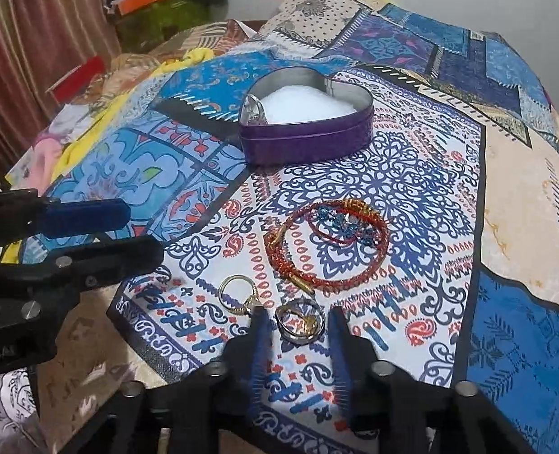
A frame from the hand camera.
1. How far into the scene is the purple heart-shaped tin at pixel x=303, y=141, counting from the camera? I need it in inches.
Its depth is about 7.1in.
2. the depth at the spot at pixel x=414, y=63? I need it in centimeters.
Roughly 41.4cm.
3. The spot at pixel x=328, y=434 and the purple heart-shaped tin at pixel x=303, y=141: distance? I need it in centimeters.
It comes to 16.6cm.
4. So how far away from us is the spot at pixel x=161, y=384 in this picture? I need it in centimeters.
Somewhere near 9.6cm.
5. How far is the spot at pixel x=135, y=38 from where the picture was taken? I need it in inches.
The spot at pixel x=135, y=38 sits about 49.6in away.
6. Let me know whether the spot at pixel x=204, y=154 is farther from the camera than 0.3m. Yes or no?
no
